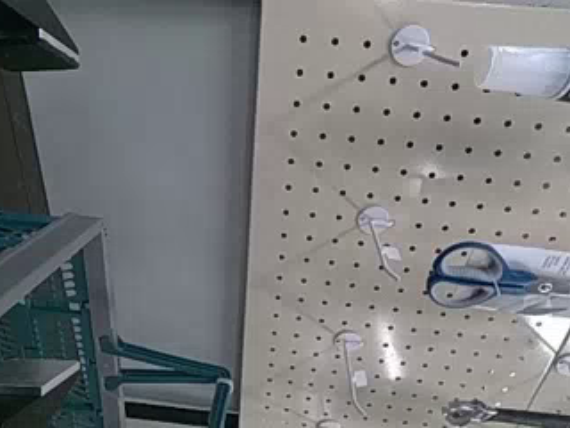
- How far would I have to move to get from the crate seen at (15, 268) to point (383, 84) in a straight line?
A) 41 mm
B) 164 mm
C) 328 mm
D) 82 mm
- C)
- In this image, which is closer: point (219, 409) or the crate seen at (15, 268)?
A) the crate seen at (15, 268)
B) point (219, 409)
- A)
- I want to know how far point (22, 86) is from the camera.
A) 851 mm
B) 3736 mm
C) 406 mm
D) 1783 mm
- C)
- Which one is less deep in the scene, point (211, 325) or point (107, 189)?
A) point (107, 189)
B) point (211, 325)
- A)
- Give me the depth of point (248, 84).
A) 397 mm
B) 1554 mm
C) 785 mm
- A)
- Point (383, 84) — depth?
A) 654 mm
B) 365 mm
- B)
